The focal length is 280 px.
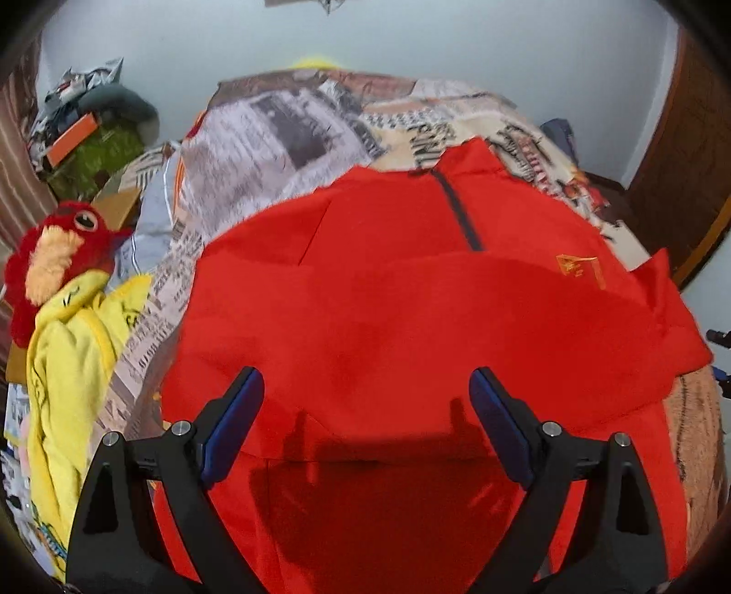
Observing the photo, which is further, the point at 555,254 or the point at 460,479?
the point at 555,254

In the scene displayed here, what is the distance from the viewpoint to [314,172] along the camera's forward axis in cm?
36.6

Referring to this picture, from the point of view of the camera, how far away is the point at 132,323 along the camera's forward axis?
24.3 cm

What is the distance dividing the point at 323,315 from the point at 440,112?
1.332 feet

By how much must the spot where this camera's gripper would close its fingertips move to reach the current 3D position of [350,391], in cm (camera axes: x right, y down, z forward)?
(-1.0, 3.0, 4.9)

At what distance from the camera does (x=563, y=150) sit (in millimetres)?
983

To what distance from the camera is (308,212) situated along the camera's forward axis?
0.281m

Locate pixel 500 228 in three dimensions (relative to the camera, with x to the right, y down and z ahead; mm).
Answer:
(116, -57, 217)

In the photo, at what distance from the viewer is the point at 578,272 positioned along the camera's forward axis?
0.199 m

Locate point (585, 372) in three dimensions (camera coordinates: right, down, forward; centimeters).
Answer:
(15.8, 5.6, 15.1)

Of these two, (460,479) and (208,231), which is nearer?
(460,479)

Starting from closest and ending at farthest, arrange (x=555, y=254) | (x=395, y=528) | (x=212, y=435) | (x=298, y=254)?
(x=212, y=435), (x=395, y=528), (x=555, y=254), (x=298, y=254)

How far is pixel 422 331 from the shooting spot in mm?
188

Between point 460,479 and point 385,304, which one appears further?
point 385,304

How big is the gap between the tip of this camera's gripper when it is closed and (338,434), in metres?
0.066

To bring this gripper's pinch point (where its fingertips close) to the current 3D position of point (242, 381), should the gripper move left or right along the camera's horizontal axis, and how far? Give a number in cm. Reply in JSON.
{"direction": "left", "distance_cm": 4.6}

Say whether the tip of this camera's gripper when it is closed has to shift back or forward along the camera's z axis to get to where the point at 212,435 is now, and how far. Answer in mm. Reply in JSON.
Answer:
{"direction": "back", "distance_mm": 64}

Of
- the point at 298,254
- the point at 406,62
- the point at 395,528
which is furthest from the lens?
the point at 406,62

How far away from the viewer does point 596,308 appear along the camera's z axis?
0.172m

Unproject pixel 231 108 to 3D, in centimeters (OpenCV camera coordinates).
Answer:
(-21.4, -29.6, 33.8)

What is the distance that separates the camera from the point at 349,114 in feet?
1.302

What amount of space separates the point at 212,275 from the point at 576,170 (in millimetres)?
621

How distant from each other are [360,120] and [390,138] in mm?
61

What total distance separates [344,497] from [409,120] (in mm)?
496

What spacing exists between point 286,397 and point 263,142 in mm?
337

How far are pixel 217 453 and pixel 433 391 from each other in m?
0.132

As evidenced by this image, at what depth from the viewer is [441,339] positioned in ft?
0.594
